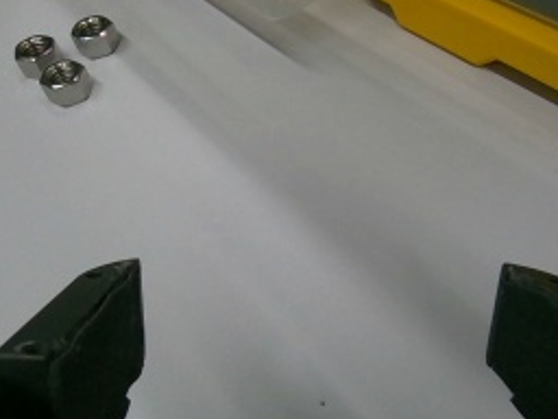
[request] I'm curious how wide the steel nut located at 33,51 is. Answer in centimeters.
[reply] roughly 2.1 centimeters
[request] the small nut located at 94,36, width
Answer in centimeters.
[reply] roughly 2.2 centimeters
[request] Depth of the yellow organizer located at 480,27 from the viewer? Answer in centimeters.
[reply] roughly 20.7 centimeters
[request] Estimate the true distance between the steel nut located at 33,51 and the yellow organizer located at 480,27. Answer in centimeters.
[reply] roughly 22.2 centimeters
